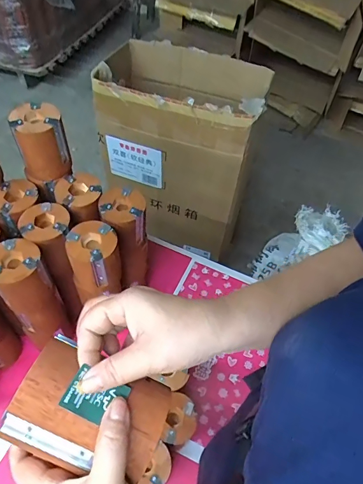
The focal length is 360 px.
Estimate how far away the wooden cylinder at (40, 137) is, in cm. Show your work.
Endpoints: (28, 102), (48, 181)
Real size ≈ 13.6 cm
Apparent size = sqrt((48 - 28)^2 + (181 - 102)^2) = 81 px
Distance from the camera = focal length * real size / apparent size = 360 * 13.6 / 81 = 60.4 cm
